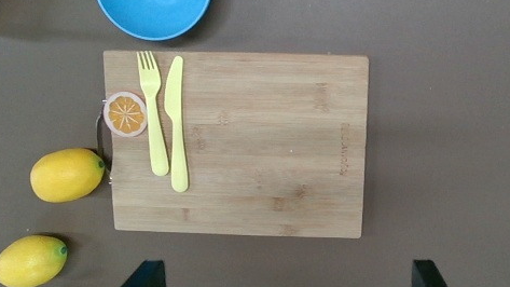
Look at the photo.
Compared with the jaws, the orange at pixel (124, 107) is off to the left.
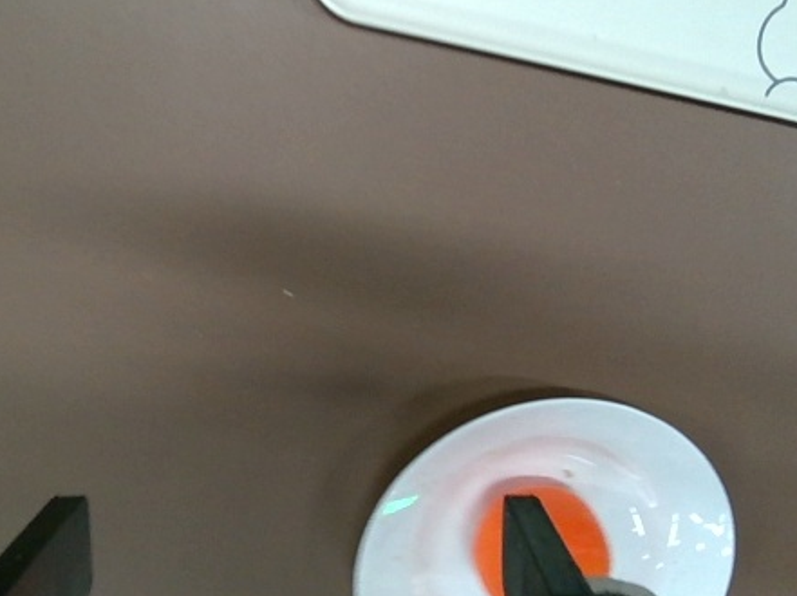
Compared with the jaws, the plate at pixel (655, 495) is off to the right.
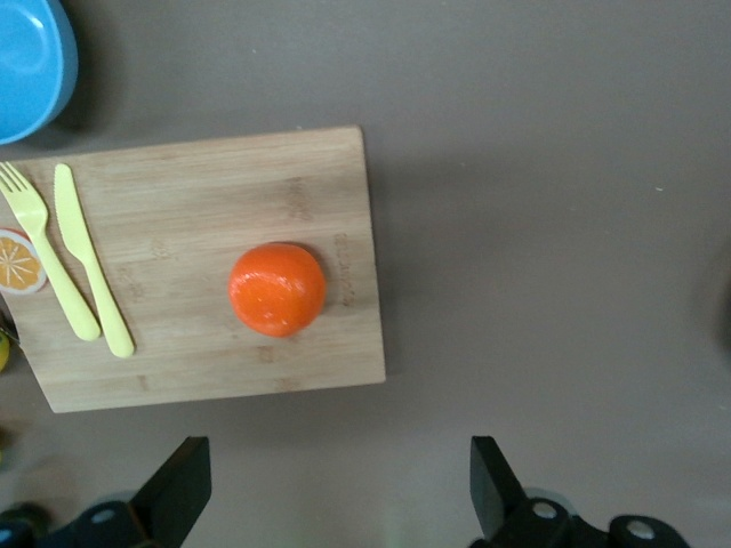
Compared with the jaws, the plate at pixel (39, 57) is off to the left.
